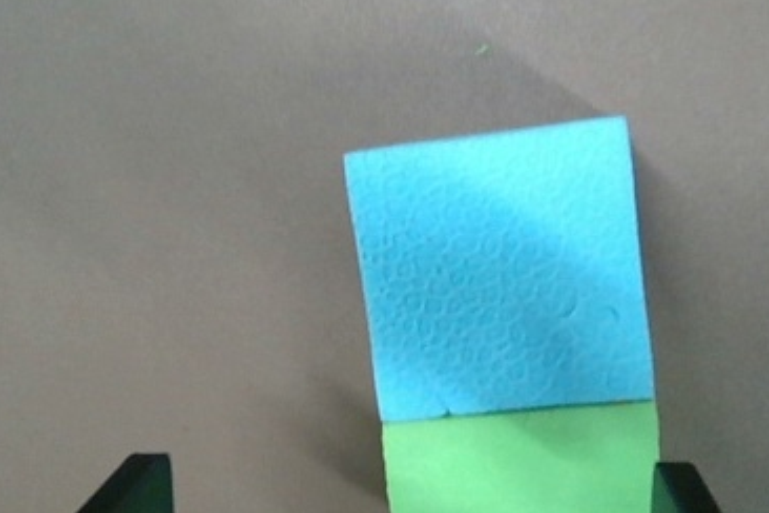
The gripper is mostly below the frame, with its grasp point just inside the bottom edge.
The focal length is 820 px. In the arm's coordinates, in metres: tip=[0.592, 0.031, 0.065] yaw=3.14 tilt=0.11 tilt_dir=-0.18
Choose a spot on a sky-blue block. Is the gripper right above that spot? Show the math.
Sky-blue block: pixel (496, 242)
Going straight down, the gripper lands at: (424, 473)
Gap right in the image ≈ 0.017 m
Gap up in the image ≈ 0.051 m
Image right, in the arm's axes = (cos(yaw), sin(yaw)) = (cos(3.14), sin(3.14)) = (-1.000, 0.002)
Image up, in the arm's axes = (-sin(yaw), cos(yaw)) = (-0.002, -1.000)
Move = gap right · image right + gap up · image up = 0.017 · (-1.000, 0.002) + 0.051 · (-0.002, -1.000) = (-0.017, -0.051) m
Goal = tip + move = (0.592, 0.031) + (-0.017, -0.051) = (0.575, -0.020) m
Distance to move = √((-0.017)² + (-0.051)²) = 0.054 m
Lined up (within 0.02 m)? 0.054 ≥ 0.02, so no
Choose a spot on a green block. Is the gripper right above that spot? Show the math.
Green block: pixel (522, 509)
Going straight down, the gripper lands at: (424, 473)
Gap right in the image ≈ 0.021 m
Gap up in the image ≈ -0.008 m
Image right, in the arm's axes = (cos(yaw), sin(yaw)) = (cos(3.14), sin(3.14)) = (-1.000, 0.002)
Image up, in the arm's axes = (-sin(yaw), cos(yaw)) = (-0.002, -1.000)
Move = gap right · image right + gap up · image up = 0.021 · (-1.000, 0.002) + (-0.008) · (-0.002, -1.000) = (-0.021, 0.008) m
Goal = tip + move = (0.592, 0.031) + (-0.021, 0.008) = (0.571, 0.039) m
Distance to move = √((-0.021)² + 0.008²) = 0.022 m
Lined up (within 0.02 m)? 0.022 ≥ 0.02, so no
